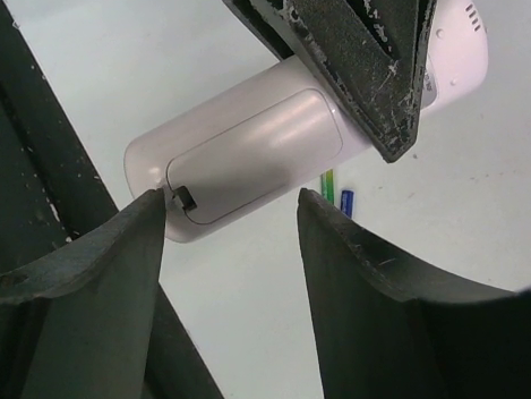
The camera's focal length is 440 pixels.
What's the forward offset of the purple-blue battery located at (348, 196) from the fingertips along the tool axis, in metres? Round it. 0.12
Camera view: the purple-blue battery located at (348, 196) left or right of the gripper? right
